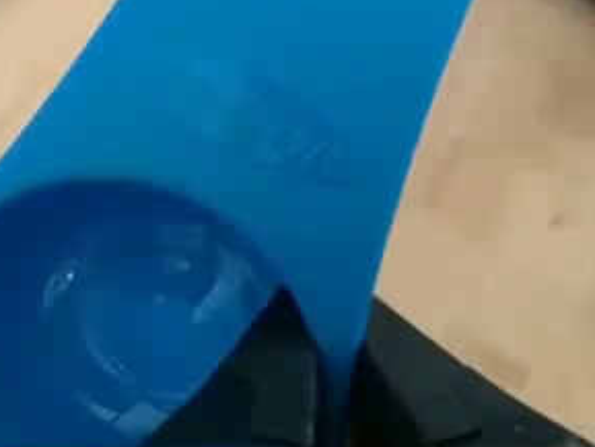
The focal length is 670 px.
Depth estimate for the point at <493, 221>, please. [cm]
approx. 37.1 cm

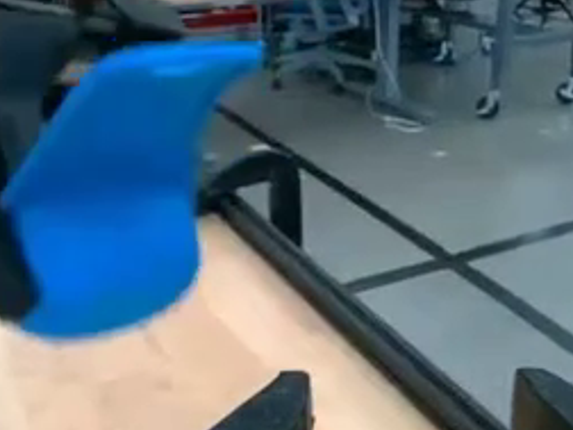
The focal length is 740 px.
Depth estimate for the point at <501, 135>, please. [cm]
approx. 332.3 cm

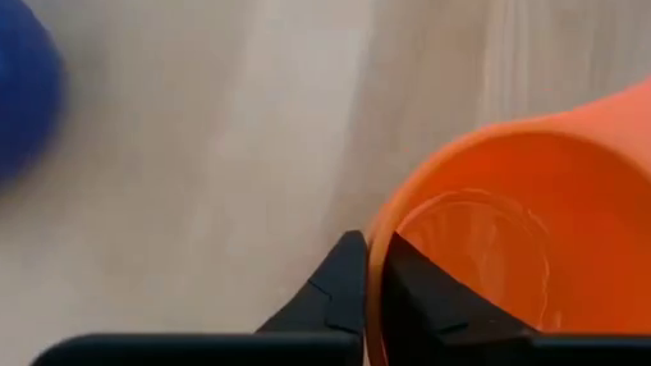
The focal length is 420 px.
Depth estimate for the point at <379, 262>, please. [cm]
approx. 8.7 cm

